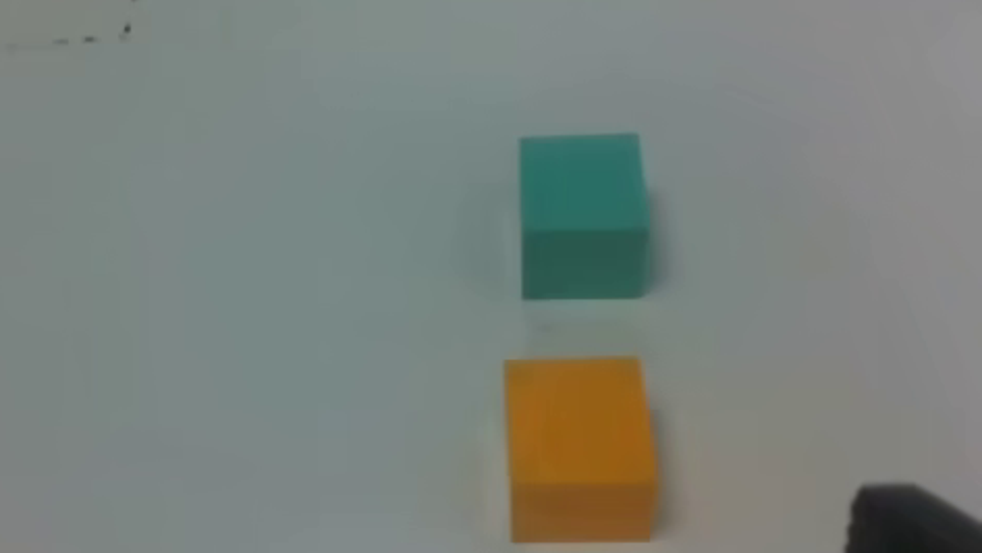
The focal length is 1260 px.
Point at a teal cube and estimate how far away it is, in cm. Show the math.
Pixel: (582, 181)
Edge pixels: (582, 135), (588, 297)
Size in the image = √((588 − 582)² + (297 − 135)²) = 162 px
Real size ≈ 5.3 cm
Depth = focal length × real size / size in the image = 1260 × 5.3 / 162 = 41.2 cm
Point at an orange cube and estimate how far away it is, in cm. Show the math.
Pixel: (582, 466)
Edge pixels: (578, 360), (586, 541)
Size in the image = √((586 − 578)² + (541 − 360)²) = 181 px
Real size ≈ 5.1 cm
Depth = focal length × real size / size in the image = 1260 × 5.1 / 181 = 35.5 cm
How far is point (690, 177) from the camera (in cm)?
44.4
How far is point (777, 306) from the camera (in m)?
0.408
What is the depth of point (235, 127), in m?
0.482
